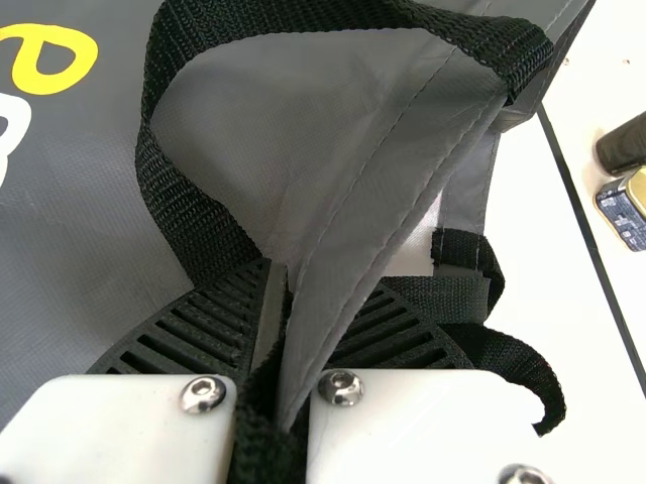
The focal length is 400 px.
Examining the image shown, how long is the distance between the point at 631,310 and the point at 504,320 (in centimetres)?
17.3

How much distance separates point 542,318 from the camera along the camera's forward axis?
410mm

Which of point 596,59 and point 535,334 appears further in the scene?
point 596,59

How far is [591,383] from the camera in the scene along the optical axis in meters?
0.403

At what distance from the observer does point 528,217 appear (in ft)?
1.458

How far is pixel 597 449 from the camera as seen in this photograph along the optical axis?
383mm

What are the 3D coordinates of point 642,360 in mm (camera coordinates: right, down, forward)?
(346, 135, 423)

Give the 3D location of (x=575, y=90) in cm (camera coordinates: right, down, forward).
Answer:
(34.7, -20.0, 53.4)

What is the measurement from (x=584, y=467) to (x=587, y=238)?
0.795 feet

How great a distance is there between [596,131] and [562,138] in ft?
0.207

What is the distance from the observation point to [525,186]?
1.499ft

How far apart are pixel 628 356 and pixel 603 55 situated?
0.434 meters

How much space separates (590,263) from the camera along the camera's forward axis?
1.470 ft

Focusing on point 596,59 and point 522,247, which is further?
point 596,59

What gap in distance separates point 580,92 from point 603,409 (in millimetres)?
406

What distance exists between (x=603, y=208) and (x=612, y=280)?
0.295 ft

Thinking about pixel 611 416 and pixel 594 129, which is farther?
pixel 594 129

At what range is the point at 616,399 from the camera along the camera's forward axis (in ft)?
1.331

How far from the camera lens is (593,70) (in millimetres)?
560

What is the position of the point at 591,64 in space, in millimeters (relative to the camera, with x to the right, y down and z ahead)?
(389, -249, 563)

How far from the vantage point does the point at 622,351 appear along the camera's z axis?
16.68 inches
